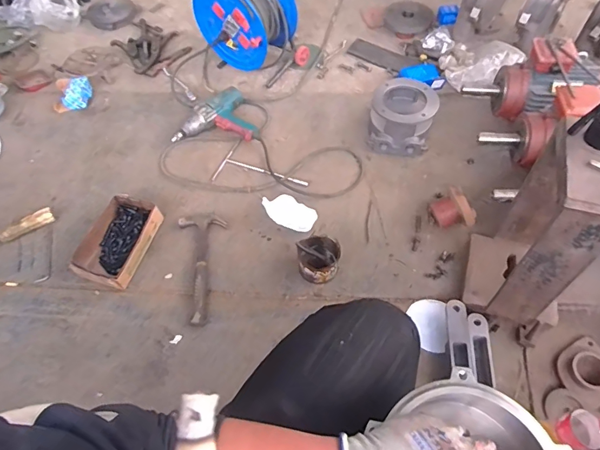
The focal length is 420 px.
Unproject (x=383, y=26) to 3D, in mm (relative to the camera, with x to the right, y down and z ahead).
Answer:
(324, -768, 1624)

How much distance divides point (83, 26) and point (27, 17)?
267 mm

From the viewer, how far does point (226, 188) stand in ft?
4.020

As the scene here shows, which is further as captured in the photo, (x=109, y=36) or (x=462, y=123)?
(x=109, y=36)

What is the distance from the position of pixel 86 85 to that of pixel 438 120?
3.973ft

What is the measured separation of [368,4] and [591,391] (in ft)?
4.996

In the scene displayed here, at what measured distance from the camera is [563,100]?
1.043 metres

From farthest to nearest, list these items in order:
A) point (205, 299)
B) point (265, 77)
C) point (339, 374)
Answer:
1. point (265, 77)
2. point (205, 299)
3. point (339, 374)

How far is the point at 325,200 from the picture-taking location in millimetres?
1197

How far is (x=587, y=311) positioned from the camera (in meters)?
0.979

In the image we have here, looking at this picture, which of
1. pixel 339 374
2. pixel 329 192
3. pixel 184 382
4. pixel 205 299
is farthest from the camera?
pixel 329 192

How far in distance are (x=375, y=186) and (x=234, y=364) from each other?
24.39 inches

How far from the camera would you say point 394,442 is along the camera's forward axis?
0.414 m

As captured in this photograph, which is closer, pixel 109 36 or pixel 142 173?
pixel 142 173

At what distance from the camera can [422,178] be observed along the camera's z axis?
122.2cm

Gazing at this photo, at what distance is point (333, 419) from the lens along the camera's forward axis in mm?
499

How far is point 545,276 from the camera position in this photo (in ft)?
2.621

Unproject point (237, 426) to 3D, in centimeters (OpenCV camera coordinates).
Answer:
(-6.7, 21.5, 44.7)

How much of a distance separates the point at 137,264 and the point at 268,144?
21.04 inches

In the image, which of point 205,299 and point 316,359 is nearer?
point 316,359

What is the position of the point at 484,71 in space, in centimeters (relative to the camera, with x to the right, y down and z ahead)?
(58.6, -48.9, 133.5)

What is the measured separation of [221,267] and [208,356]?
0.226 meters

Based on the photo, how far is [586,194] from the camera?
64.9 cm
